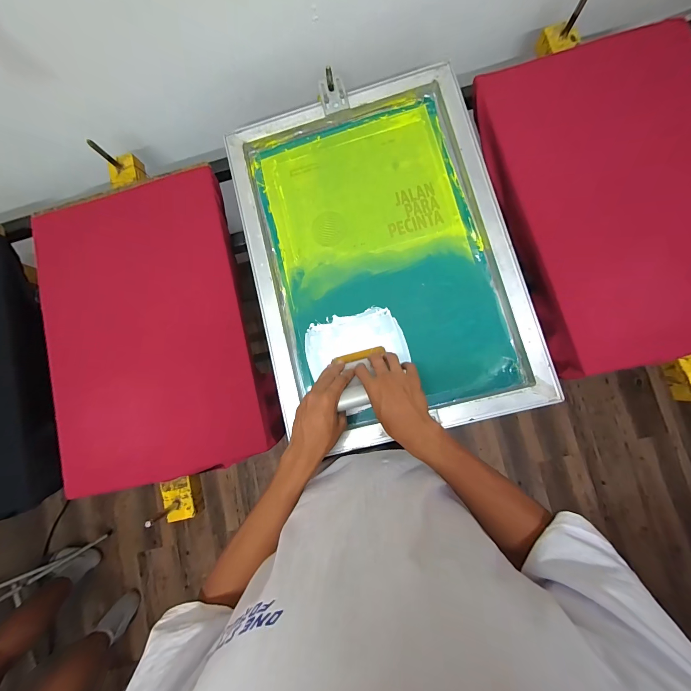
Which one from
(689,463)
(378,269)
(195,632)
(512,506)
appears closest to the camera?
(195,632)

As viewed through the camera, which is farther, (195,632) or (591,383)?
(591,383)

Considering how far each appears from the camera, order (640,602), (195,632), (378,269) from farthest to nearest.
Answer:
(378,269), (195,632), (640,602)

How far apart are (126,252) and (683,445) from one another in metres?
2.12

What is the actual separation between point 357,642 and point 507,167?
0.73 metres

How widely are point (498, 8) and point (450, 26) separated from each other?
0.405ft

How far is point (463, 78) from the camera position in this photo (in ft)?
2.38

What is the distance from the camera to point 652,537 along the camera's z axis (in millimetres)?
1273

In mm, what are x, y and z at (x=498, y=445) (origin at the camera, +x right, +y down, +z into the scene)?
(686, 446, 1319)

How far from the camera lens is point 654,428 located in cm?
128.5

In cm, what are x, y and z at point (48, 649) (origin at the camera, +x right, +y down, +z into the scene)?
(-132.8, 136.3, 132.2)

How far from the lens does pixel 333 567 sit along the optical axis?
23.9 centimetres

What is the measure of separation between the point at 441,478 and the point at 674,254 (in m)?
0.57

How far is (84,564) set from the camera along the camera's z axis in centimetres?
131.4

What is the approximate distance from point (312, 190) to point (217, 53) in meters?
0.42

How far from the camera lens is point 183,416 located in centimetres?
62.4

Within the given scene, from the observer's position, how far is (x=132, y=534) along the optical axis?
139.9 centimetres

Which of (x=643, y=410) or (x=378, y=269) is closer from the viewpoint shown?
(x=378, y=269)

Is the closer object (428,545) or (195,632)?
(428,545)

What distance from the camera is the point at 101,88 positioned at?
0.65 m

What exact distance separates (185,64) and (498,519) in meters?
1.06

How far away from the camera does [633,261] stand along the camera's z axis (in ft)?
1.73

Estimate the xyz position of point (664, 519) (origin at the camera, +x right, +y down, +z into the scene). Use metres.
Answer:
(1.360, 0.742, 1.260)
